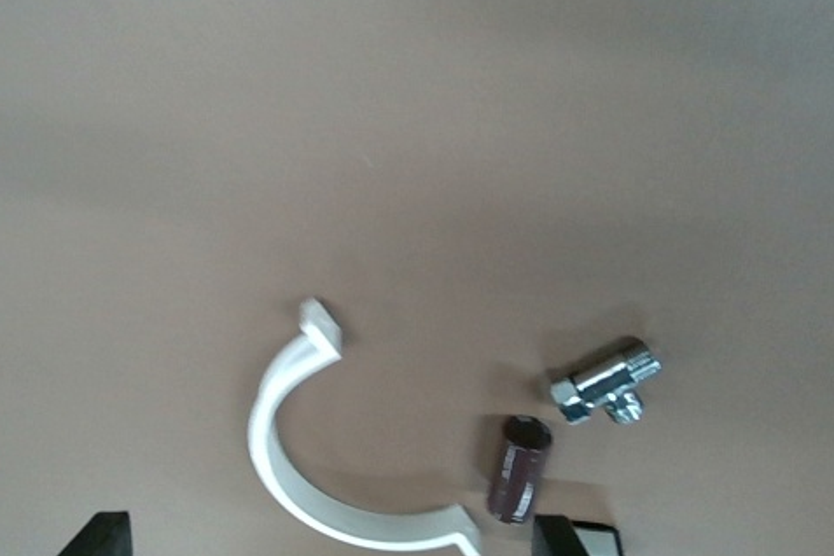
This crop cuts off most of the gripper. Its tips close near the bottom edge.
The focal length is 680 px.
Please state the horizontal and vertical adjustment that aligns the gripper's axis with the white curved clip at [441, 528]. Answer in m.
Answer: Aligning the claw with the white curved clip at [441, 528] in the gripper's frame takes 0.053 meters right and 0.109 meters down.
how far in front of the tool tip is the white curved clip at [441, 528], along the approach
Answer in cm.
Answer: The axial distance from the jaws to the white curved clip at [441, 528] is 25.8 centimeters.
